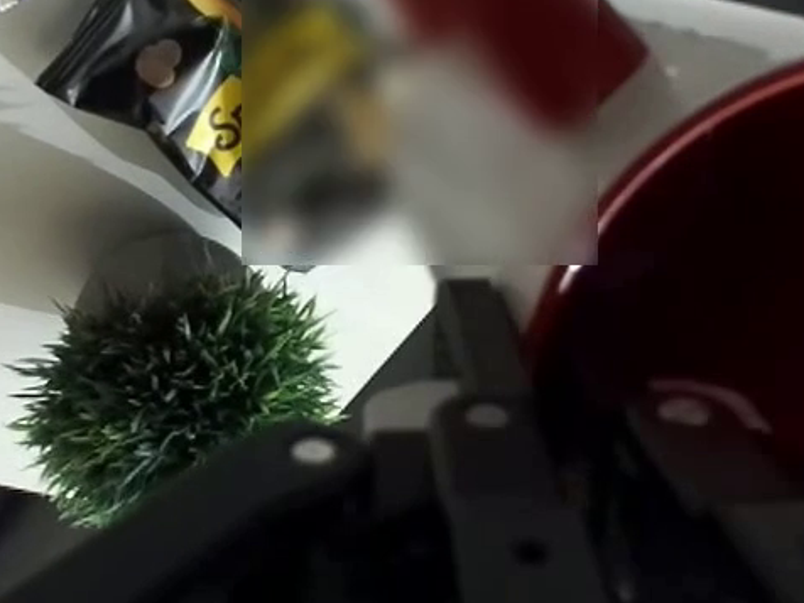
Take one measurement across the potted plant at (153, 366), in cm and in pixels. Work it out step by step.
Real size: about 12.7 cm
Endpoints: (17, 431), (302, 297)
Apparent size = sqrt((302 - 17)^2 + (431 - 297)^2) = 315 px
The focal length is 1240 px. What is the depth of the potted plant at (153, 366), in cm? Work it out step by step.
Distance = focal length * real size / apparent size = 1240 * 12.7 / 315 = 50.0 cm
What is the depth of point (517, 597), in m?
0.09
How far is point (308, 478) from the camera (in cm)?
11.5
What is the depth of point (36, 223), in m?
0.54
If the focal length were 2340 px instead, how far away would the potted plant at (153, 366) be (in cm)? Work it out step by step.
Distance = focal length * real size / apparent size = 2340 * 12.7 / 315 = 94.3 cm
